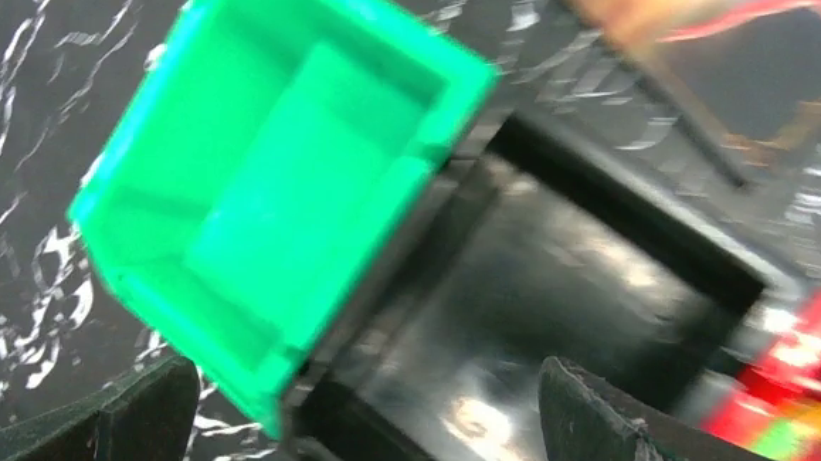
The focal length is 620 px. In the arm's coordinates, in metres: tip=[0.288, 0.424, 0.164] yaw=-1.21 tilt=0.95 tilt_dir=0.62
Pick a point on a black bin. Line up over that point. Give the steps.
Black bin: pixel (531, 322)
Where the gripper would land: (480, 345)
Gap right in the image ≈ 0.024 m
Gap up in the image ≈ 0.011 m
Image right, in the arm's axes = (cos(yaw), sin(yaw)) = (cos(-1.21), sin(-1.21)) = (0.353, -0.936)
Image up, in the arm's axes = (-sin(yaw), cos(yaw)) = (0.936, 0.353)
Move = gap right × image right + gap up × image up = 0.024 × (0.353, -0.936) + 0.011 × (0.936, 0.353) = (0.019, -0.019) m
New position = tip + move = (0.288, 0.424) + (0.019, -0.019) = (0.307, 0.405) m
Distance to move = √(0.019² + (-0.019)²) = 0.027 m
Lined up already (within 0.02 m)? 0.027 ≥ 0.02, so no
